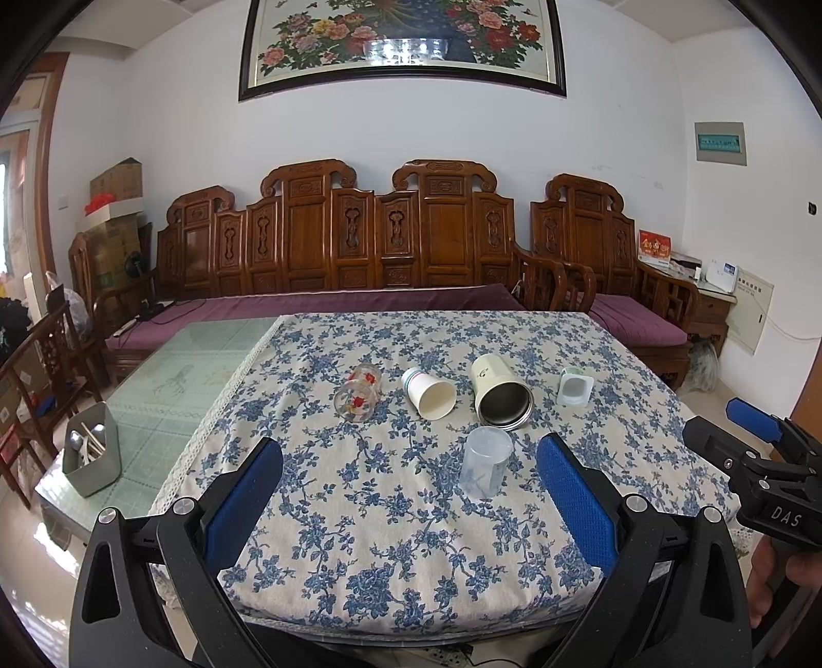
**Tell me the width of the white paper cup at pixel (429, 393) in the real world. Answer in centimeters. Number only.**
6.5

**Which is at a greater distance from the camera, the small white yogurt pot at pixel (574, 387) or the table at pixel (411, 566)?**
small white yogurt pot

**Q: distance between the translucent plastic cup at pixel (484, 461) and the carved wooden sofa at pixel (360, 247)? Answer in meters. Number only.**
1.360

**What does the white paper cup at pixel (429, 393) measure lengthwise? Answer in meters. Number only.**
0.093

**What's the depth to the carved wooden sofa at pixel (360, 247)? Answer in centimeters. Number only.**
149.3

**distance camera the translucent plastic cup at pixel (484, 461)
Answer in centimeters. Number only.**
33.5

